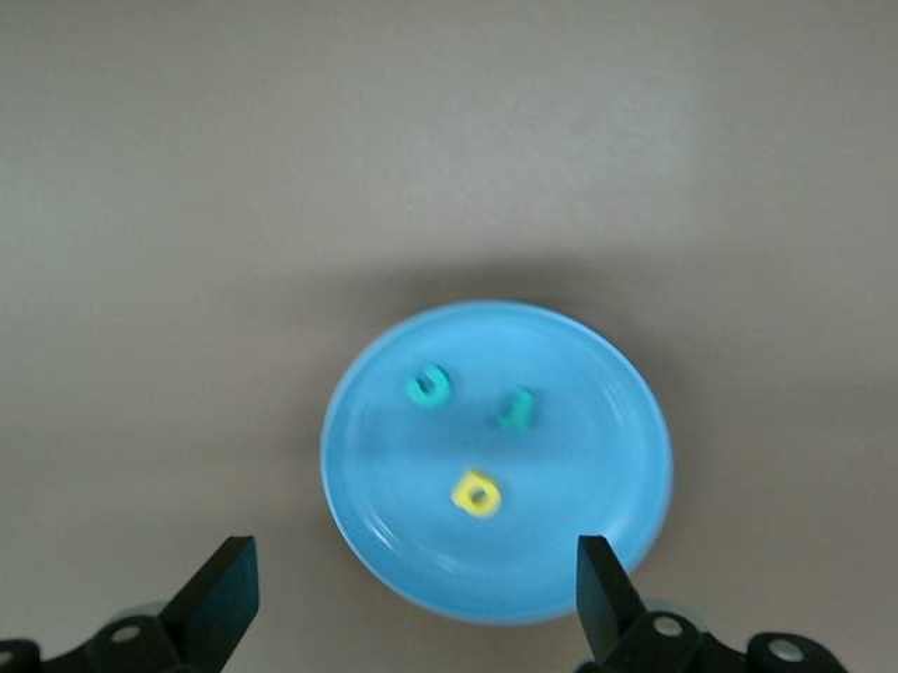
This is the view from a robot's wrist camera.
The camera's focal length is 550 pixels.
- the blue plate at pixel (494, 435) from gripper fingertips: 6 inches.
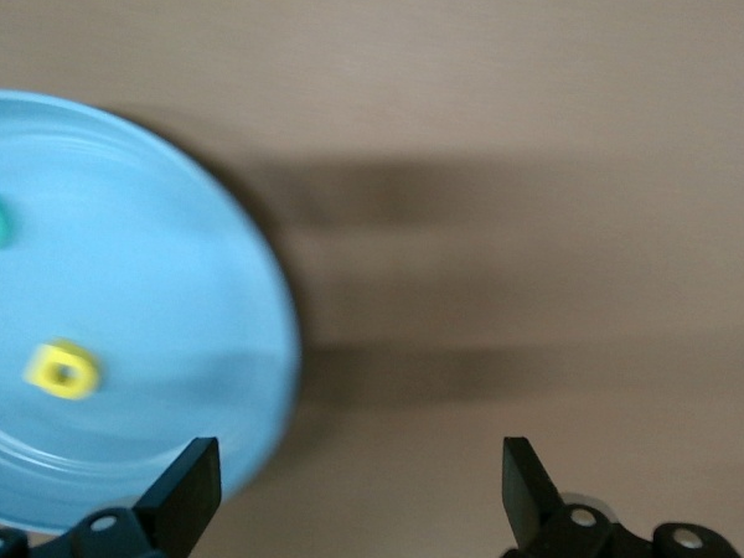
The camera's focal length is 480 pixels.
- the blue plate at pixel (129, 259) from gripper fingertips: 5 inches.
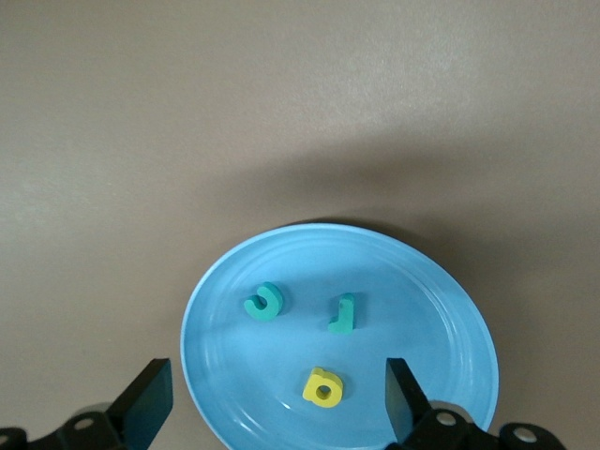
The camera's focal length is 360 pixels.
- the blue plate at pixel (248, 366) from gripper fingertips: 4 inches.
